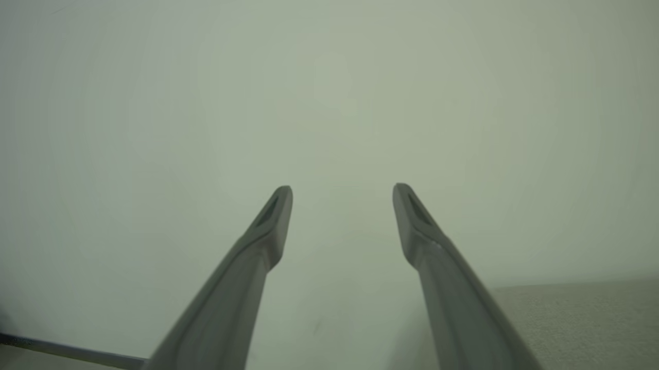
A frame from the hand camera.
**Question:** At what distance from the camera does the pale wall at (329, 77) appear in centimetres? No need to be exact. Format: JSON
**Answer:** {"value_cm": 35}

**Question:** Does the camera see pixel (63, 318) from a shorter distance than pixel (599, 83)? Format: JSON
**Answer:** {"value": false}

**Question:** Quick one: depth of pixel (90, 52) in centimetres? No need to be exact. Format: JSON
**Answer:** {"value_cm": 38}

**Question:** How far away does pixel (187, 245) sit from the point where this was shot in centimetres? No need to be exact. Format: JSON
**Answer:** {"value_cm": 47}

**Question:** How far into the scene is pixel (599, 289), counting from the camera in centimetres? No need to be exact. Format: JSON
**Answer:** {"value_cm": 30}

**Question:** how far pixel (599, 83) from the pale wall at (329, 77)
(in centimetres) No need to be exact. Format: JSON
**Answer:** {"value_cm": 34}

**Question:** Check: pixel (579, 294) nearer than 12 centimetres to camera? Format: JSON
**Answer:** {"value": false}

